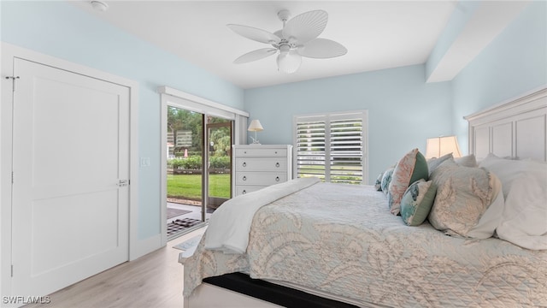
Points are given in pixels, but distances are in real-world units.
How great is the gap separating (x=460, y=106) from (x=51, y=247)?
15.4ft

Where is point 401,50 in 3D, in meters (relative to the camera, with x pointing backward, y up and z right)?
(-3.07, 1.35, 1.66)

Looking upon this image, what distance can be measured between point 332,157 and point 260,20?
2566 millimetres

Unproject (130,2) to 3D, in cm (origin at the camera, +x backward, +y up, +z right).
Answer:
(-211, 136, -128)

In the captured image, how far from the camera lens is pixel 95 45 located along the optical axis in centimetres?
234

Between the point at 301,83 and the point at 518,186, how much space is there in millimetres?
3673

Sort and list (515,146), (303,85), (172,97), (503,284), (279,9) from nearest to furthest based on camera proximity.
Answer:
(503,284)
(515,146)
(279,9)
(172,97)
(303,85)

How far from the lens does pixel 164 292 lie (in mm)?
1998

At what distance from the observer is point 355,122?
159 inches

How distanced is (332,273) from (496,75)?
2.32m

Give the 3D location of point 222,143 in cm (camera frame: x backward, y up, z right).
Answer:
(-441, 20, -95)

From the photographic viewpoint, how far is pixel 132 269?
2.40 metres

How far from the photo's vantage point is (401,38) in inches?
108

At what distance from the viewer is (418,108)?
3.65m

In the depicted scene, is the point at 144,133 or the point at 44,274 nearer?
the point at 44,274

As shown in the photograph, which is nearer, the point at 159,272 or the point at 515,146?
the point at 515,146

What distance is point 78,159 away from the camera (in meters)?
2.22

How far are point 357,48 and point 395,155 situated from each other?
180 centimetres

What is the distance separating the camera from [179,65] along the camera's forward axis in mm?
3330

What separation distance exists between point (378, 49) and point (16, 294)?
431cm

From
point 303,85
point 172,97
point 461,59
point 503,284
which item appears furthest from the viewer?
point 303,85

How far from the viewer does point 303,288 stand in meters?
1.35

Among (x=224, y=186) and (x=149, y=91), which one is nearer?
(x=149, y=91)
